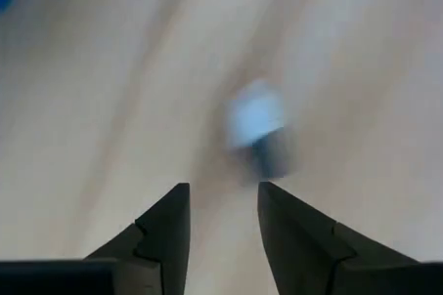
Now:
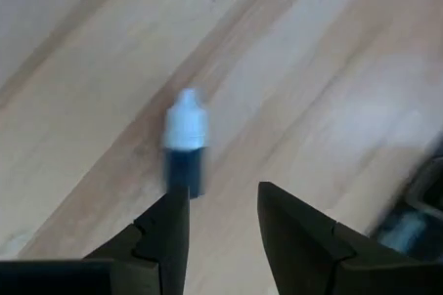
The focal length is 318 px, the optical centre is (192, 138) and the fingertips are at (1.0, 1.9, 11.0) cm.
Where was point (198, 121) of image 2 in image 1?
[265, 108]
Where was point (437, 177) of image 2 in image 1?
out of view
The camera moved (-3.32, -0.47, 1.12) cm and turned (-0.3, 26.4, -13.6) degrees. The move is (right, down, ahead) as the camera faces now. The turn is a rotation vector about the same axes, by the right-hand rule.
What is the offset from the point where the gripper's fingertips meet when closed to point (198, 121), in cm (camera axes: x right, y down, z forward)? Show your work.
Match in image 1: (265, 108)
Lens distortion: small
With the camera's turn undone = (265, 108) rotated by (0.3, -26.4, 13.6) degrees = (123, 107)
Disparity in x = 123 - 198 = -75 px
Pixels from centre = 123 - 192 = -69 px
Depth = (focal length · move right - pixels from centre · move ahead) / disparity = (318 · (-3.32) - (-69) · 1.12) / (-75) = (-1055.76 - (-77.28)) / (-75) = -978.48 / (-75) = 13.0 cm
Right of the camera = (x - centre x) · depth / focal length = (198 - 192) · 13.0 / 318 = 0.2 cm
Down from the camera = (y - centre y) · depth / focal length = (121 - 138) · 13.0 / 318 = -0.7 cm
Offset = (right, down, depth) - fingertips = (0.2, -0.7, 13.0) - (1.0, 1.9, 11.0) = (-0.8, -2.6, 2.0) cm
Would the fingertips close on that exact spot? no
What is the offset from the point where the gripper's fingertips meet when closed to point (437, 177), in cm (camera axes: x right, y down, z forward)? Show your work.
Match in image 1: out of view, so can't triangulate
Depth by eye ≈ 21.3 cm
Right of the camera ≈ 16.7 cm
Down from the camera ≈ 2.7 cm
Offset = (right, down, depth) - fingertips = (16.7, 2.7, 21.3) - (1.0, 1.9, 11.0) = (15.7, 0.8, 10.3) cm
Would the fingertips close on that exact spot? no
